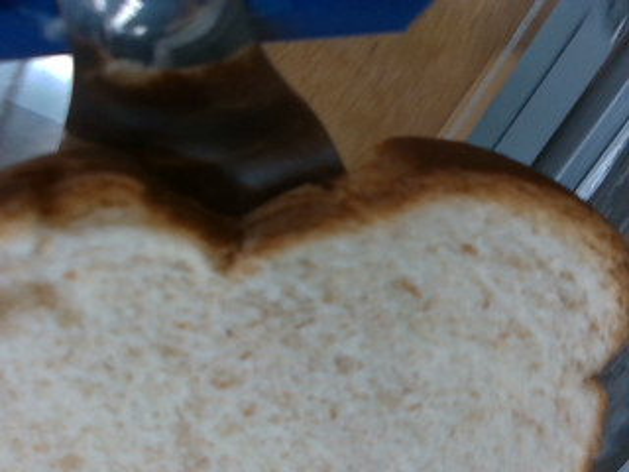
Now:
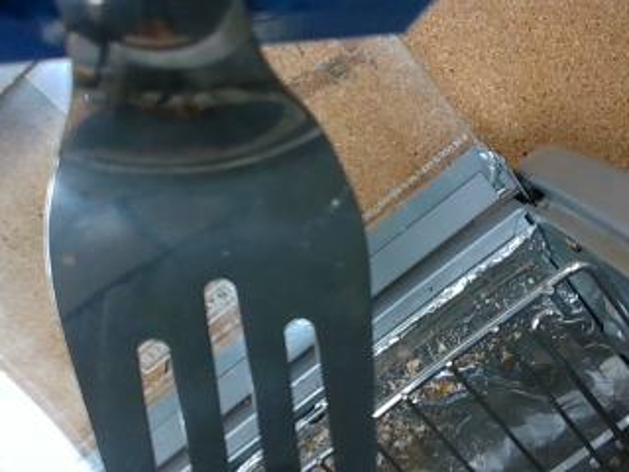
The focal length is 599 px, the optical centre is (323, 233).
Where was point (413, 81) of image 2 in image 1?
out of view
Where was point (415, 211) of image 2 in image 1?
[515, 101]
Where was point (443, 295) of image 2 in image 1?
[583, 191]
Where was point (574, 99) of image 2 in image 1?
out of view
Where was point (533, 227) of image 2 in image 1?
out of view
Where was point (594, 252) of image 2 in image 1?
out of view
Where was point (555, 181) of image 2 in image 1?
out of view
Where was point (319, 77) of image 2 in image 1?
out of view
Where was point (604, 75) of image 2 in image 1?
out of view
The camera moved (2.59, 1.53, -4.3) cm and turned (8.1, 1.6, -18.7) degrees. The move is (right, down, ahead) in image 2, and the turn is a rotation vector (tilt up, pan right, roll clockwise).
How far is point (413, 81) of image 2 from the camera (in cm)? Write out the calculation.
Same point in image 1: out of view, so can't triangulate
Depth ≈ 29.5 cm
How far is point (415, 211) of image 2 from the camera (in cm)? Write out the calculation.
Same point in image 1: (515, 101)
Lens distortion: small
Without the rotation = (515, 101) rotated by (-8.1, -1.6, 18.7) degrees = (512, 251)
Disparity in x = 512 − 415 = 97 px
Pixels from centre = 512 − 323 = 189 px
Depth = (focal length × move right − pixels from centre × move ahead) / disparity = (599 × 2.59 − 189 × (-4.3)) / 97 = (1551.41 − (-812.7)) / 97 = 2364.11 / 97 = 24.4 cm
